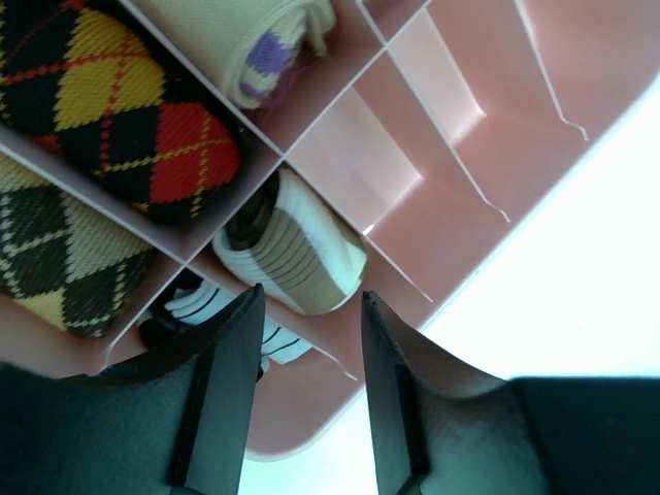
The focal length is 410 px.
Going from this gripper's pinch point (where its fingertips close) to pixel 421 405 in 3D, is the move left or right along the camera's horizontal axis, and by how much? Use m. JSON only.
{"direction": "right", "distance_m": 0.018}

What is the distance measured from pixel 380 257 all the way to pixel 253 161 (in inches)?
4.19

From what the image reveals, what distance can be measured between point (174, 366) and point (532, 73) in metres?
0.213

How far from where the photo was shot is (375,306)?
0.122 m

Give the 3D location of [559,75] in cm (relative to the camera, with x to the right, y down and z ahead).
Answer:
(13.6, -10.3, 23.6)

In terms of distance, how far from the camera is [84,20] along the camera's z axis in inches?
5.03

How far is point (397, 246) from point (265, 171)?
0.117 metres

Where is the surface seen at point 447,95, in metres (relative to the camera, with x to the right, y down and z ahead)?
(0.074, -0.097, 0.252)

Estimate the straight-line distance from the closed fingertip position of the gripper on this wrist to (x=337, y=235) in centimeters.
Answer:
4.8

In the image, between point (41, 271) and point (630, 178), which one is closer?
point (41, 271)

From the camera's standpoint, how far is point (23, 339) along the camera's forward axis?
0.150 m

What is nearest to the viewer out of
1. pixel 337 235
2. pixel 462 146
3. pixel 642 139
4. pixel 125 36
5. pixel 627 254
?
pixel 125 36

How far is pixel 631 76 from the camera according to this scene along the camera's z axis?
0.208m

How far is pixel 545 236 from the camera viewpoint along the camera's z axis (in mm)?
356

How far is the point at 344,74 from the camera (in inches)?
6.47

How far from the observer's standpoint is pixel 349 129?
23.7 cm

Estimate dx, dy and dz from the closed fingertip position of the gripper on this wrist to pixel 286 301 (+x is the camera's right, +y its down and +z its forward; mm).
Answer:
(-15, 8, 52)

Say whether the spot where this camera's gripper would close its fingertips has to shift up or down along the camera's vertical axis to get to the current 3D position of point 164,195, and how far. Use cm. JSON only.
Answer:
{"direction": "up", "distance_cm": 3.8}

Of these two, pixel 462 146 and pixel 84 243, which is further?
pixel 462 146

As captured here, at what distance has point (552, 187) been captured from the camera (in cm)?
20.9

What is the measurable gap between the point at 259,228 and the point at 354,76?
0.233ft

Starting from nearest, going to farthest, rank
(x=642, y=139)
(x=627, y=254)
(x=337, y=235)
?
(x=337, y=235)
(x=642, y=139)
(x=627, y=254)

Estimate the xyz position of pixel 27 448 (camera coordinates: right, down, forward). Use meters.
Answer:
(-0.029, 0.019, 0.038)

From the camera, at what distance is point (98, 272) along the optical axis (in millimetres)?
145

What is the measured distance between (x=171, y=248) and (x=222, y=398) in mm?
88

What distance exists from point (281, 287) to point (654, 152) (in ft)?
1.257
